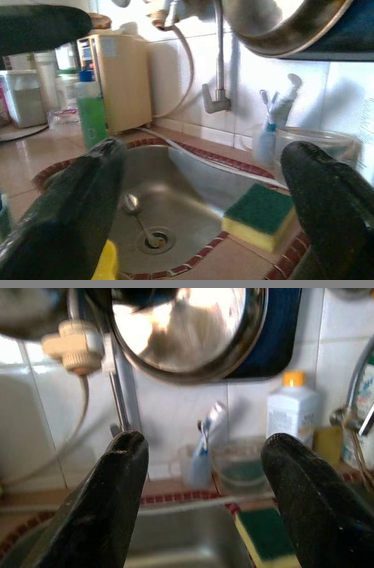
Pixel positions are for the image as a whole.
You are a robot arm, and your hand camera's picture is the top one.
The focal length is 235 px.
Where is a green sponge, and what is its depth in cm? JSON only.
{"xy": [260, 215], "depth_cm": 29.4}
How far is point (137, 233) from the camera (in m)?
0.53
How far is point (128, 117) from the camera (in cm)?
68.7
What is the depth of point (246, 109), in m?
0.54
